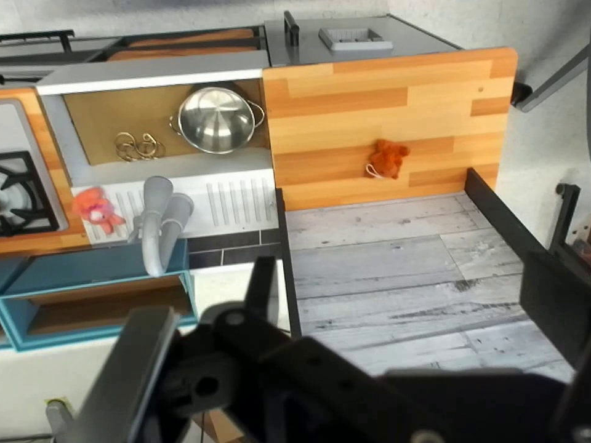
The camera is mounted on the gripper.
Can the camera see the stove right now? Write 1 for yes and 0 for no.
1
